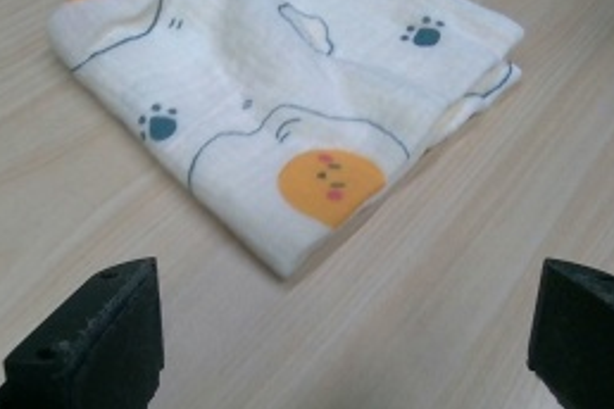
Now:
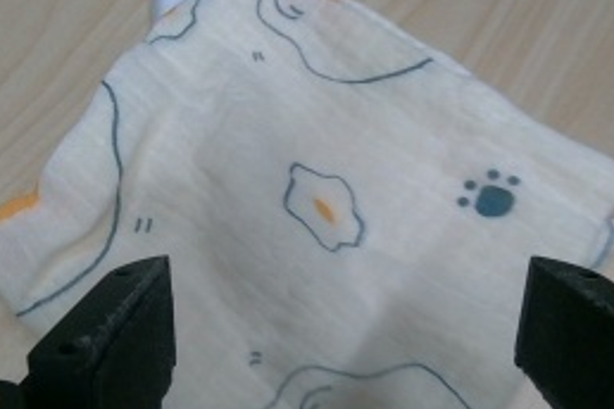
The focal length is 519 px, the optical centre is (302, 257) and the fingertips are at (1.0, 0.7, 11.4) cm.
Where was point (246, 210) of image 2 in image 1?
[251, 11]
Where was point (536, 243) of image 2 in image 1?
[454, 61]
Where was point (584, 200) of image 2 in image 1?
[489, 40]
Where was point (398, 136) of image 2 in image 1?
out of view
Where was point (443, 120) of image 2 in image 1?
out of view
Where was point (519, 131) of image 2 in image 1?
out of view
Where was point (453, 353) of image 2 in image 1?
[389, 108]
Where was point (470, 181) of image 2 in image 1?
[410, 26]
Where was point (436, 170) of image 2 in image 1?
[387, 18]
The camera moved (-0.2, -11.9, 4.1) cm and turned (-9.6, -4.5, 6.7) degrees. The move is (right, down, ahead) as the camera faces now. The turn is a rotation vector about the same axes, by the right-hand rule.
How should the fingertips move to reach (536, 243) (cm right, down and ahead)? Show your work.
Same point in image 1: (454, 61)
Lens distortion: small
With the camera's turn undone = (454, 61) rotated by (9.6, 4.5, -6.7) degrees = (483, -75)
Parallax in y = -75 - 243 = -318 px
Pixels from centre = -75 - 257 = -332 px
Depth = (focal length · move down - pixels from centre · move ahead) / parallax = (519 · (-11.9) - (-332) · 4.1) / (-318) = (-6176.1 - (-1361.2)) / (-318) = -4814.9 / (-318) = 15.1 cm
Right of the camera = (x - centre x) · depth / focal length = (536 - 302) · 15.1 / 519 = 6.8 cm
Down from the camera = (y - centre y) · depth / focal length = (243 - 257) · 15.1 / 519 = -0.4 cm
Offset = (right, down, depth) - fingertips = (6.8, -0.4, 15.1) - (1.0, 0.7, 11.4) = (5.8, -1.1, 3.7) cm
Is that point where the fingertips would close? no
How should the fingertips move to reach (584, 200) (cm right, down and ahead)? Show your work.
Same point in image 1: (489, 40)
Lens distortion: small
With the camera's turn undone = (489, 40) rotated by (9.6, 4.5, -6.7) degrees = (521, -107)
Parallax in y = -107 - 200 = -307 px
Pixels from centre = -107 - 257 = -364 px
Depth = (focal length · move down - pixels from centre · move ahead) / parallax = (519 · (-11.9) - (-364) · 4.1) / (-307) = (-6176.1 - (-1492.4)) / (-307) = -4683.7 / (-307) = 15.3 cm
Right of the camera = (x - centre x) · depth / focal length = (584 - 302) · 15.3 / 519 = 8.3 cm
Down from the camera = (y - centre y) · depth / focal length = (200 - 257) · 15.3 / 519 = -1.7 cm
Offset = (right, down, depth) - fingertips = (8.3, -1.7, 15.3) - (1.0, 0.7, 11.4) = (7.3, -2.4, 3.9) cm
Is that point where the fingertips would close? no
